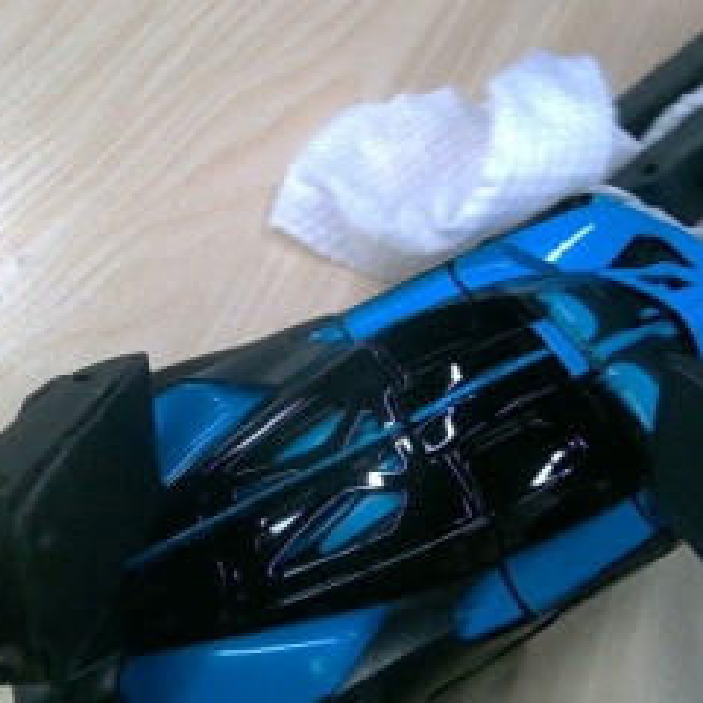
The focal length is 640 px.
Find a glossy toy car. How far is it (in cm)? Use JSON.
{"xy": [405, 446], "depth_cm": 9.5}
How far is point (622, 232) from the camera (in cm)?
13.1
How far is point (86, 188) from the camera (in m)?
0.17
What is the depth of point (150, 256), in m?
0.16
